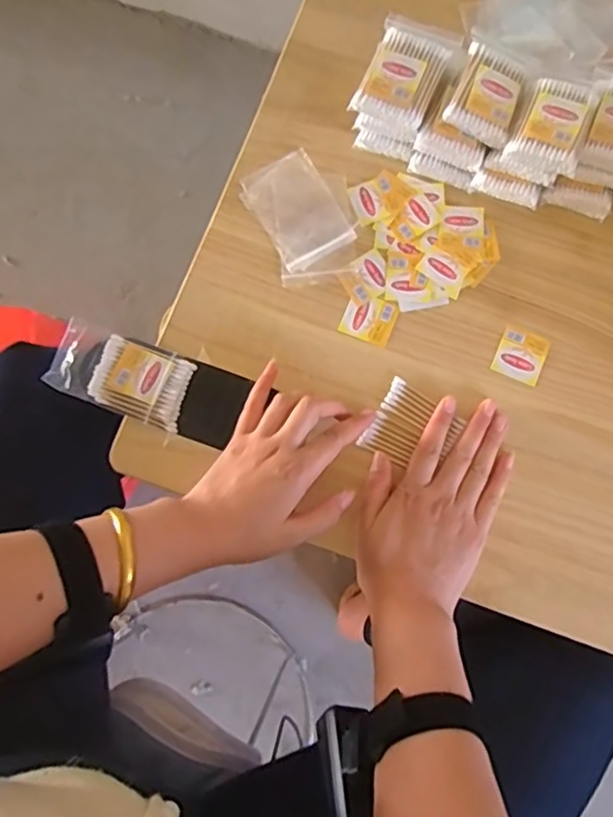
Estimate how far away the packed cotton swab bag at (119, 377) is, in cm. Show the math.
Edge pixels: (56, 349), (184, 397)
Physical size ≈ 11.3 cm
Size in the image = √((184 - 56)² + (397 - 349)²) = 137 px
Focal length ≈ 610 px
Distance from the camera = focal length · physical size / size in the image = 610 · 11.3 / 137 = 50.3 cm
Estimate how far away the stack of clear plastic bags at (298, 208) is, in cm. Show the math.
Edge pixels: (276, 160), (335, 275)
Physical size ≈ 11.5 cm
Size in the image = √((335 - 276)² + (275 - 160)²) = 129 px
Distance from the camera = focal length · physical size / size in the image = 610 · 11.5 / 129 = 54.4 cm
